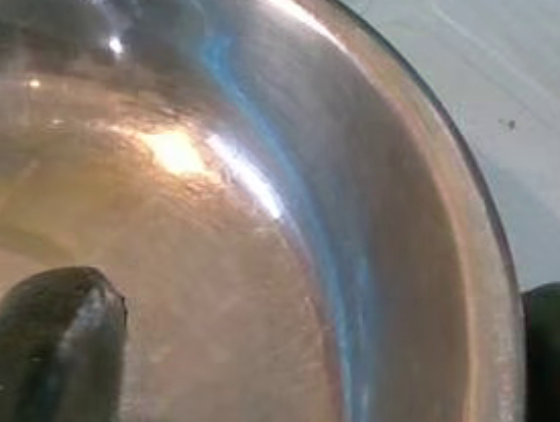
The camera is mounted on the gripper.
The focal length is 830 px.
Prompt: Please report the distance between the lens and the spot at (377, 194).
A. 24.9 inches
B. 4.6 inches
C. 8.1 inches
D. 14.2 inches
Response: B.

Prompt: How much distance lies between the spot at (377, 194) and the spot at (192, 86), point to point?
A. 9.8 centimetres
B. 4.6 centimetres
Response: B.

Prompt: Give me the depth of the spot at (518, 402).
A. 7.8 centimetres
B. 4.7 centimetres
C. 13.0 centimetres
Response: A.

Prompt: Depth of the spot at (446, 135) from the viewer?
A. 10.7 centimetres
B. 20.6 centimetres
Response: A.

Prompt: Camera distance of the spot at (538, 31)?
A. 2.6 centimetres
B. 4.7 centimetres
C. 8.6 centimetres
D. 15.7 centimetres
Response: D.

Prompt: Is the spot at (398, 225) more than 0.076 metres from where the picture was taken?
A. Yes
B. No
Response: A.

